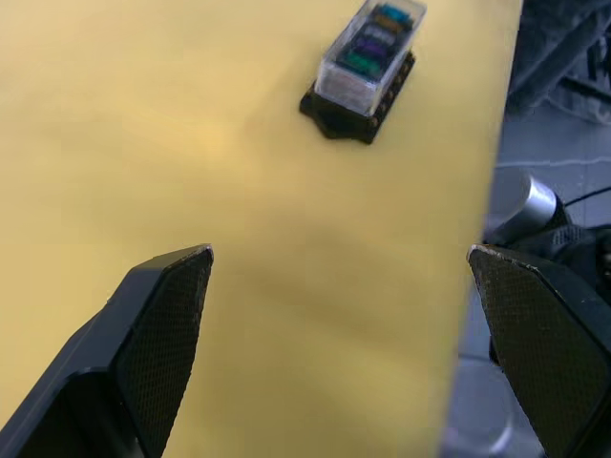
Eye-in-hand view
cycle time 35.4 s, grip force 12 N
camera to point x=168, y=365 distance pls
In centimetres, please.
7.3 cm.

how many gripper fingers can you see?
There are two gripper fingers in view.

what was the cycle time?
35.4 s

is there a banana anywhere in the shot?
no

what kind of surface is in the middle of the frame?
a plain yellow tabletop

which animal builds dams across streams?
the beaver

